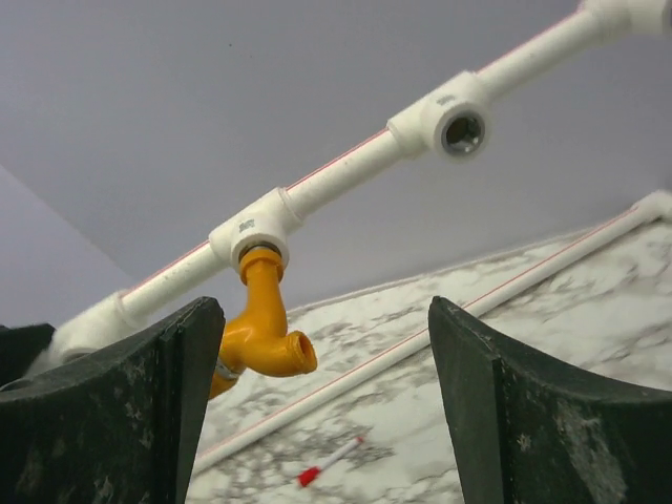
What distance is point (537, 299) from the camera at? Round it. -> 23 in
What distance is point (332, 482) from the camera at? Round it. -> 22 in
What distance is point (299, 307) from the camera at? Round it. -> 36 in
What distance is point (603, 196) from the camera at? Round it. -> 24 in
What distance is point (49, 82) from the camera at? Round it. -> 26 in
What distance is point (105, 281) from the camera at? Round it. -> 35 in
